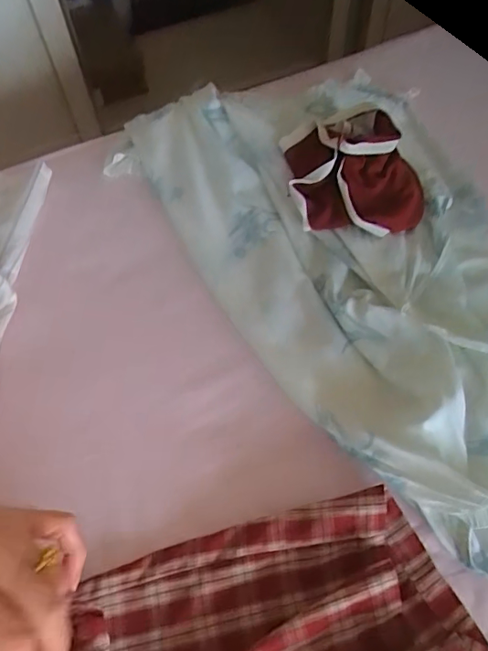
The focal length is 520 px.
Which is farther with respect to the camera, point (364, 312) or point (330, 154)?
point (330, 154)

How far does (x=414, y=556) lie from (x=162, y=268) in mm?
384

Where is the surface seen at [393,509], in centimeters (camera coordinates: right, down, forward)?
(12.8, 15.8, 44.4)

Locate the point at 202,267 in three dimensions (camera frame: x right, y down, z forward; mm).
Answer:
(-46, -64, 570)

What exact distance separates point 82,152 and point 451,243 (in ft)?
1.63

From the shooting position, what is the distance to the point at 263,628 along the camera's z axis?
413 mm

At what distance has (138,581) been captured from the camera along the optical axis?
42.9 cm

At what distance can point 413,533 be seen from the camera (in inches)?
17.31

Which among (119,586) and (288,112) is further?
(288,112)

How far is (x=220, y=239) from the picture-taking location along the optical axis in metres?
0.60

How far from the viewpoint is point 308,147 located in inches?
24.03

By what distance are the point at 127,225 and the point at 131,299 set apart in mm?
103

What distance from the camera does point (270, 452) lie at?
19.30 inches

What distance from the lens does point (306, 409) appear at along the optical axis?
486 mm

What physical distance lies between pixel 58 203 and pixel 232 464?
17.12 inches

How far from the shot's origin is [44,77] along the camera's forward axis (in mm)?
1004

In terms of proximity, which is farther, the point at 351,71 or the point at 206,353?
the point at 351,71

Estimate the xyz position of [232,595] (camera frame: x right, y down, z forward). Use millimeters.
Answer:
(-9, 221, 425)

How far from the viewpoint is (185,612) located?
0.42m

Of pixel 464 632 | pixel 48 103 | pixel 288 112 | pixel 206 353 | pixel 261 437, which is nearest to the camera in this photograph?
pixel 464 632

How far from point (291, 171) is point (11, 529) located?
465mm

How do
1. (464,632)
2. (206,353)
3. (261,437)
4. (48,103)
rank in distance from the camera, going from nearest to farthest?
(464,632), (261,437), (206,353), (48,103)

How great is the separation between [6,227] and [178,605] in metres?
0.45
